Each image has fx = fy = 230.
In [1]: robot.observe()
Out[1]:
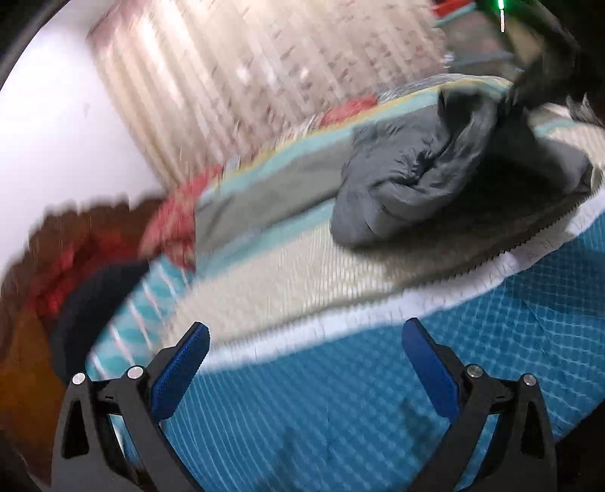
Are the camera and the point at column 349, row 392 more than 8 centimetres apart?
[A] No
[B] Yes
[B]
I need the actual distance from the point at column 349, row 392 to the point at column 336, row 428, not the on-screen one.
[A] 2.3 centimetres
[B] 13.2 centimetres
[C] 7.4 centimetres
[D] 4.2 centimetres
[D]
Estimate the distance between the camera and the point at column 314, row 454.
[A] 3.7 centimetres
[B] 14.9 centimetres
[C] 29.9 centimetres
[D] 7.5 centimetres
[B]
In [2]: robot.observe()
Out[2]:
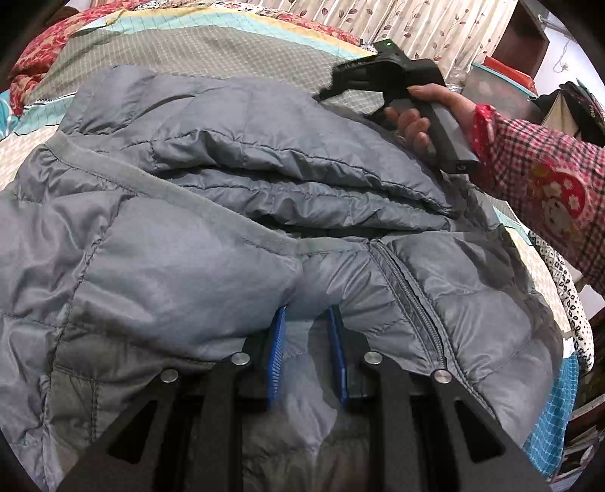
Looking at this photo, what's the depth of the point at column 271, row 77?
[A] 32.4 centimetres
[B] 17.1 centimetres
[A]
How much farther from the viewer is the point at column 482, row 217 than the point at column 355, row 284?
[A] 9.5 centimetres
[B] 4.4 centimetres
[A]
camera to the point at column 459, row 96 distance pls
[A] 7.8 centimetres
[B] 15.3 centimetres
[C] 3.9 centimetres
[B]
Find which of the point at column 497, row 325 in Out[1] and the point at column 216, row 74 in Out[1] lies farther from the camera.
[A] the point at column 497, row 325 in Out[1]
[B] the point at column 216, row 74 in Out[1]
[B]
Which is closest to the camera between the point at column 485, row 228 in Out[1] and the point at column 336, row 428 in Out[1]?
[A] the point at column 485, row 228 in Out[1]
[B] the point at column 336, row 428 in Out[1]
[B]
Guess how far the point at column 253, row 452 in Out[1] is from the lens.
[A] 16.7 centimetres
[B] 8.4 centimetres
[A]
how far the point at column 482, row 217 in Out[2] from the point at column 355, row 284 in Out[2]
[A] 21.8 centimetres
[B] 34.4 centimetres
[A]
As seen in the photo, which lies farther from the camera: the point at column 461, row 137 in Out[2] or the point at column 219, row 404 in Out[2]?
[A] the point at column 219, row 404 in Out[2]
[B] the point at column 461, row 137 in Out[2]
[B]
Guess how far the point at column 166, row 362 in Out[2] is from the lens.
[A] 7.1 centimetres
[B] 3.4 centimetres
[A]
